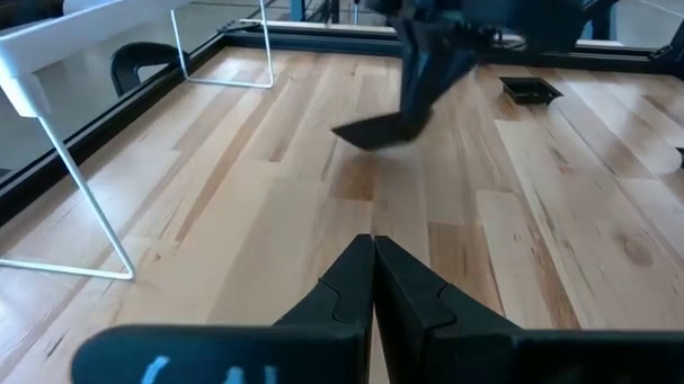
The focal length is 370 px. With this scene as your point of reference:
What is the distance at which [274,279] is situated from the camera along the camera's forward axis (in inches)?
9.71

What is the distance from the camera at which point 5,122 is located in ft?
7.686

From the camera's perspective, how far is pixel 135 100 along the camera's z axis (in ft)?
1.370

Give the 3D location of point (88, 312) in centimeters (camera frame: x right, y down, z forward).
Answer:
(-15.5, 7.4, 22.3)

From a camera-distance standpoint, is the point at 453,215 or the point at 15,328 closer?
the point at 15,328

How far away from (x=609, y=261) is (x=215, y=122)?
395 millimetres

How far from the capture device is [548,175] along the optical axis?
0.350 meters

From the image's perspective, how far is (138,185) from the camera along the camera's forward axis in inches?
12.71

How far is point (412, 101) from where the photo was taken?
11.20 inches

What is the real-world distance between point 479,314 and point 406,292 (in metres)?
0.015

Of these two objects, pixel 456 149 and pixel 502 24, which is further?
pixel 456 149

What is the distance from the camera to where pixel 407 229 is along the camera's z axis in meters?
0.287

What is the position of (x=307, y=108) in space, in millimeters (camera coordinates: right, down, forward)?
(-43, -102, 448)

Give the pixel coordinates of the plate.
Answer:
[371,133]

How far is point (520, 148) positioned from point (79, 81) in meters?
3.062

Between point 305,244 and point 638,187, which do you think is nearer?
point 305,244

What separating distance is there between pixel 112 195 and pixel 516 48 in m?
0.585

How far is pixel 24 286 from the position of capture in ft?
0.774
